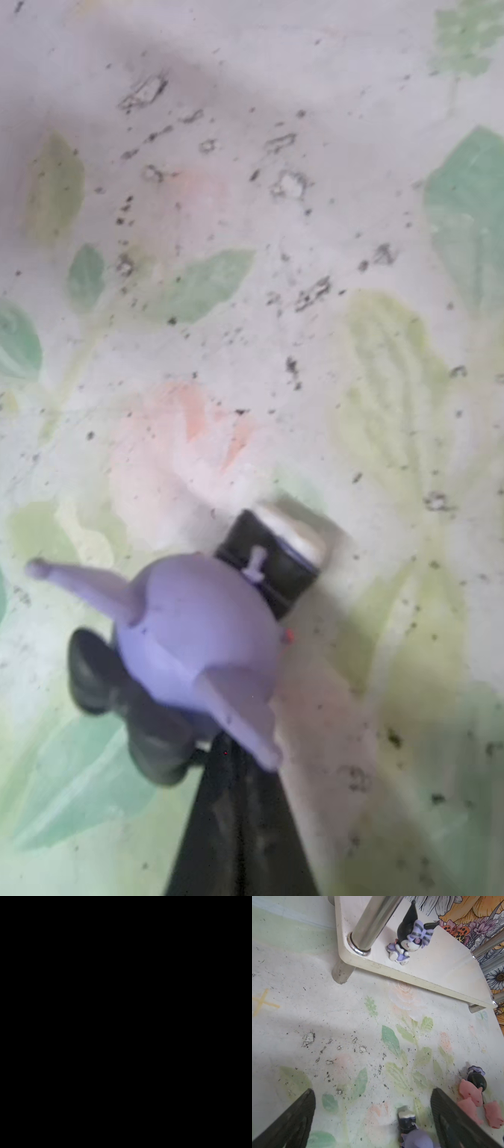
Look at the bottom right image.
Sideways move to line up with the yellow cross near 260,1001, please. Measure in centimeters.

Roughly 11.7cm left.

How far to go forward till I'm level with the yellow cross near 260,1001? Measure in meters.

Looks like 0.078m.

